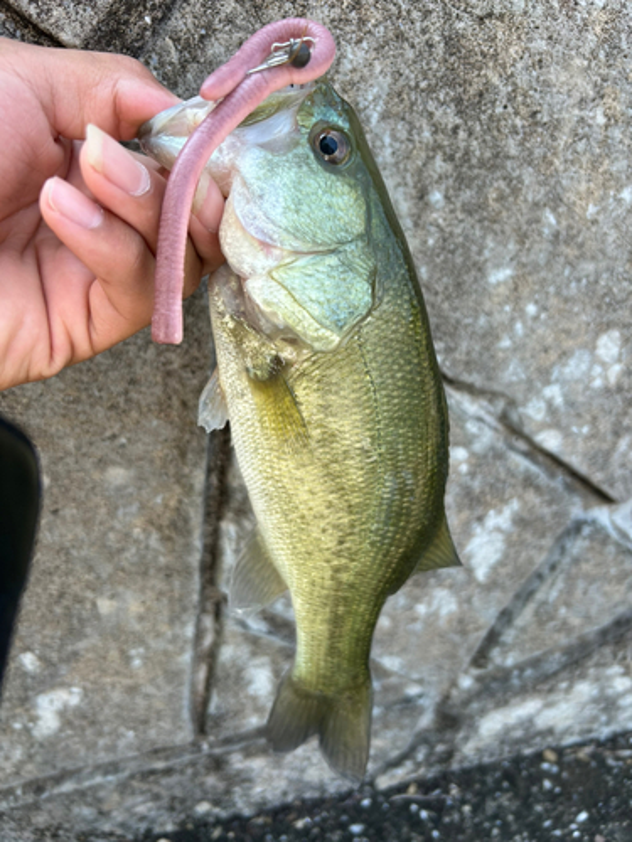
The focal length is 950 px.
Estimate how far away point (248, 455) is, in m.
0.41
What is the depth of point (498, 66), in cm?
48.6
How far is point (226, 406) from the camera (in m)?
0.42
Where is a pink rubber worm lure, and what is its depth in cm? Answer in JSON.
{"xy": [213, 135], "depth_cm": 32.4}
